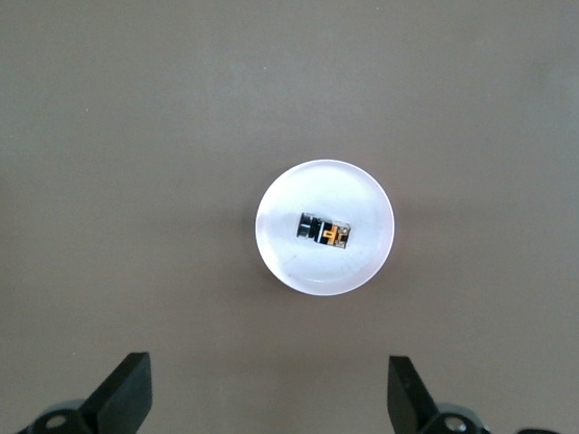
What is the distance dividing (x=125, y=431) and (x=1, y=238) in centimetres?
56.2

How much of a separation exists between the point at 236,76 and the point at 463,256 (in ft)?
1.293

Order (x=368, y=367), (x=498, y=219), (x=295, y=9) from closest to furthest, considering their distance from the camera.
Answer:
(x=295, y=9)
(x=498, y=219)
(x=368, y=367)

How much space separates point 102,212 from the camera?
559 millimetres

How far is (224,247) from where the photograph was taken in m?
0.564

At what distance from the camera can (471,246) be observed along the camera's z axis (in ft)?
1.824

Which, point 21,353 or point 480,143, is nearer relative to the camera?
point 480,143

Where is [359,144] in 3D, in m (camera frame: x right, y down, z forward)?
(0.093, -0.097, 0.536)

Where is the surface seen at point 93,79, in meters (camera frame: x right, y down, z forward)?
(-0.255, -0.179, 0.530)

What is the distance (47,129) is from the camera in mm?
542

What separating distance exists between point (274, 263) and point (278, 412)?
0.234m

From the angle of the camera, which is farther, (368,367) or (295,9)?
(368,367)

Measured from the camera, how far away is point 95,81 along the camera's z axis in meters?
0.530

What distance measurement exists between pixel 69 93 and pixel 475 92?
533 mm

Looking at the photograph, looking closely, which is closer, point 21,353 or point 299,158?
point 299,158

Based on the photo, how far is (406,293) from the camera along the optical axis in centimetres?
56.9

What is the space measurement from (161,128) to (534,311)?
58.3 cm

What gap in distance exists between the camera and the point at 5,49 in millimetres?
526

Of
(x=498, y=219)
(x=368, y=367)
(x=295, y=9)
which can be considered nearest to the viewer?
(x=295, y=9)

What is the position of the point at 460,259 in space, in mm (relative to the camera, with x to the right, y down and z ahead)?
(240, 59, 559)

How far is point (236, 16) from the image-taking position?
0.513m

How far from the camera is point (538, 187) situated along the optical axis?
540 millimetres

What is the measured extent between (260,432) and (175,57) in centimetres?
54.8
